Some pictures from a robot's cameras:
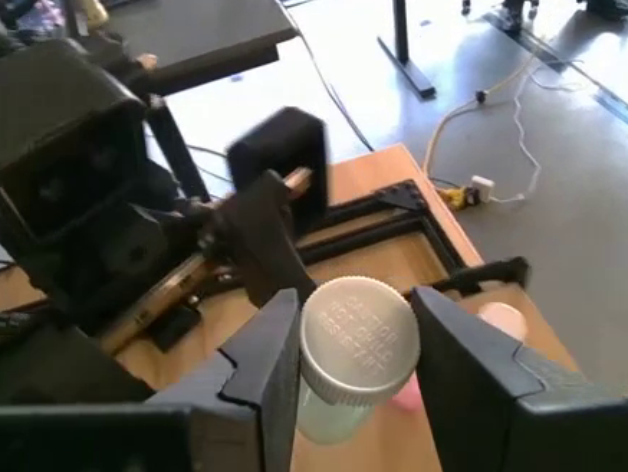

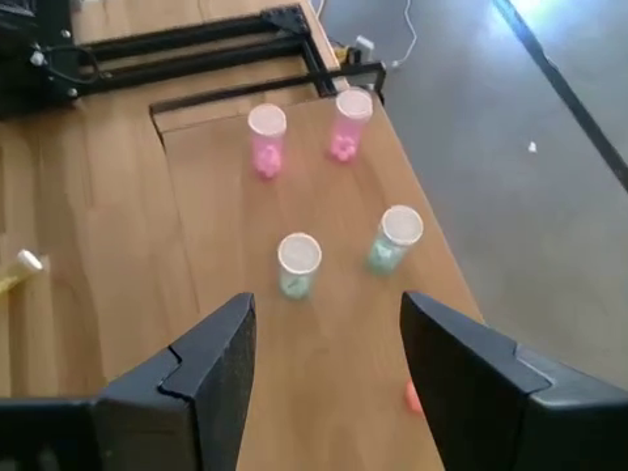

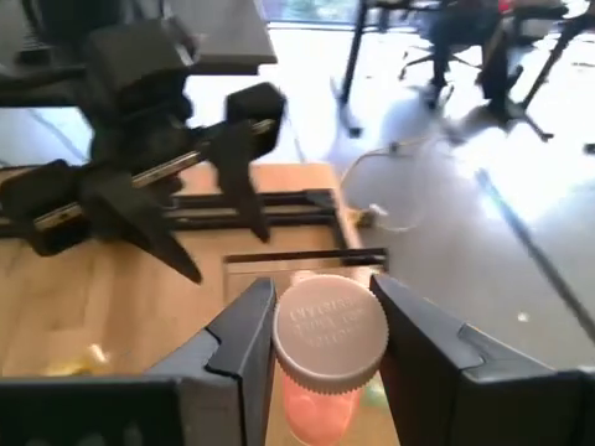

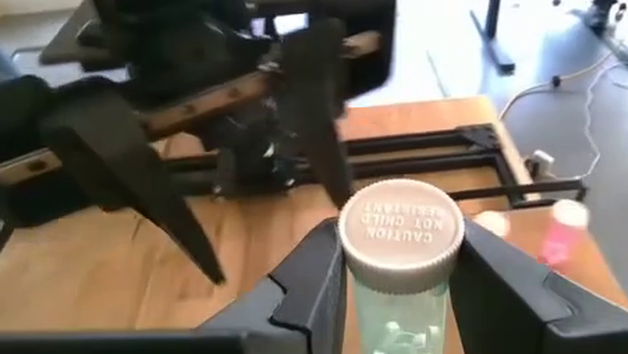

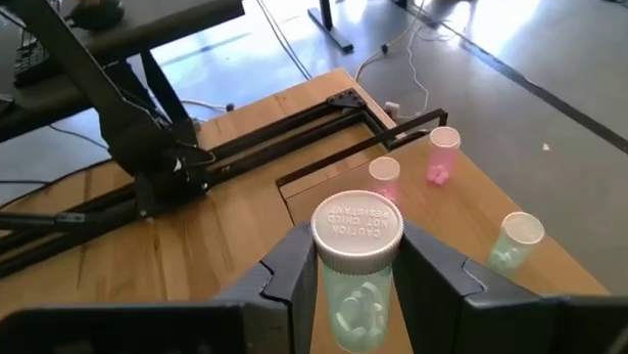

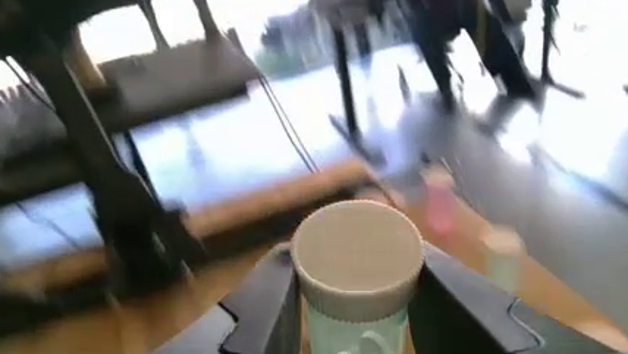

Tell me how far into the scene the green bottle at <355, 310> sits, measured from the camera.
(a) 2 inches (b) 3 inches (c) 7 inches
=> b
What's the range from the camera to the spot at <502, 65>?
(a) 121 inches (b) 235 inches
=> a
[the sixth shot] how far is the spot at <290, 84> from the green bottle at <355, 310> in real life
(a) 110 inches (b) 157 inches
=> b
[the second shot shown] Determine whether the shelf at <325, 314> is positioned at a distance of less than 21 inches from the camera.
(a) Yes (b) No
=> a
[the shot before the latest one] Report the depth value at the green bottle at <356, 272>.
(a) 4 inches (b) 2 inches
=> a
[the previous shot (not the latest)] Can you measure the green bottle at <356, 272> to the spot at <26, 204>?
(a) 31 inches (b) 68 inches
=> a
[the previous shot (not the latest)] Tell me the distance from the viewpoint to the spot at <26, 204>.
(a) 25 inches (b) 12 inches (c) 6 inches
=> a
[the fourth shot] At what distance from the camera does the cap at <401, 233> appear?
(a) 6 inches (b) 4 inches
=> b
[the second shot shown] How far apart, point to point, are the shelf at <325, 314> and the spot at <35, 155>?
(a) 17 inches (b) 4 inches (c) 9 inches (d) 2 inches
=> a
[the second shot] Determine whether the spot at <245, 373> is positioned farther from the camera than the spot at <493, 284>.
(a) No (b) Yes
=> a
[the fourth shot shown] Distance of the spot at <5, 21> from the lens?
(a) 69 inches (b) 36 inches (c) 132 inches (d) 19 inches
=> c
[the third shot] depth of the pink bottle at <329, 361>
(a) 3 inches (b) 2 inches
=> a
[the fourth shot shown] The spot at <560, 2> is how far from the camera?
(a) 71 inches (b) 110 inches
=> b
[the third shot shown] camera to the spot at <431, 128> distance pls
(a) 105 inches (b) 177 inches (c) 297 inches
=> a
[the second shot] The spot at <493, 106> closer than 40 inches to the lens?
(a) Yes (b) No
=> b
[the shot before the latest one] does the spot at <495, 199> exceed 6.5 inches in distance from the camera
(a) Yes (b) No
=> a
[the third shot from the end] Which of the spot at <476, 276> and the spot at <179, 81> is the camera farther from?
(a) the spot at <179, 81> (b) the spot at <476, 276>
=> a
